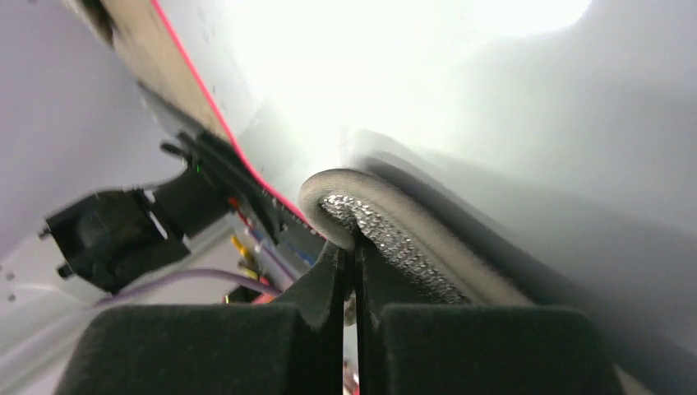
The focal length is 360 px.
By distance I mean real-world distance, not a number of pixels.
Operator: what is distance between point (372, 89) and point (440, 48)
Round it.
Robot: 0.03 m
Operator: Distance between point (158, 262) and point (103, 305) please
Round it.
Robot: 0.06 m
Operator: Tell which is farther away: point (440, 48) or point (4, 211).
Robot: point (4, 211)
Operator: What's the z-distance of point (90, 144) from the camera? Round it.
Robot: 0.54 m
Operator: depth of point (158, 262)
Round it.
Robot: 0.33 m
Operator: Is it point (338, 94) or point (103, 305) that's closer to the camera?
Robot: point (338, 94)
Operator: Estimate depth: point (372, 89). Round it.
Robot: 0.09 m
